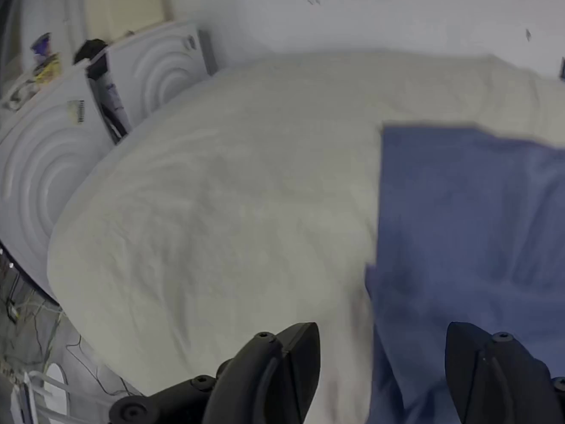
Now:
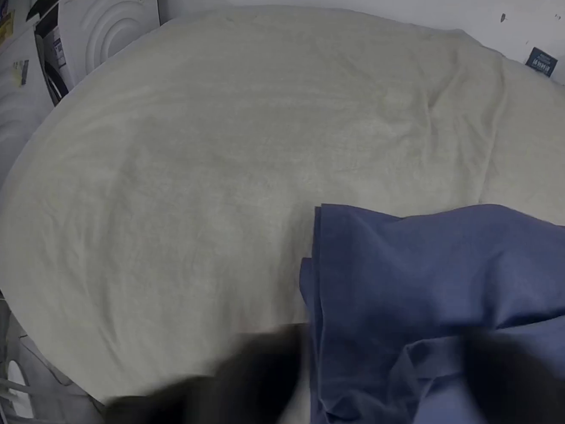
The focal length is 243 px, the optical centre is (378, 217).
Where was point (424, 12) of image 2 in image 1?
[453, 41]
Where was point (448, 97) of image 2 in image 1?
[487, 121]
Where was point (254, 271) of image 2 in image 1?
[325, 281]
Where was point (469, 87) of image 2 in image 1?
[506, 109]
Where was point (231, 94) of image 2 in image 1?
[292, 134]
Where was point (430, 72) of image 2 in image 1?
[468, 99]
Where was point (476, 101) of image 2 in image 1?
[514, 121]
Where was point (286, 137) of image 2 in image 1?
[347, 169]
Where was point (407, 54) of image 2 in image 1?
[445, 85]
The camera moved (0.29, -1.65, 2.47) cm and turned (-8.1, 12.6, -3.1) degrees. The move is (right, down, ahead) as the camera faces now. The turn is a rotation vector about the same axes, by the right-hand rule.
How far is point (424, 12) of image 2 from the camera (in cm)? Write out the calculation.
Match in image 1: (453, 41)
Lens distortion: too large to triangulate
Depth by eye ≈ 78.6 cm
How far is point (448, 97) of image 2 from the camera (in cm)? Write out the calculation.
Match in image 1: (487, 121)
Lens distortion: too large to triangulate
Depth by eye ≈ 35.2 cm
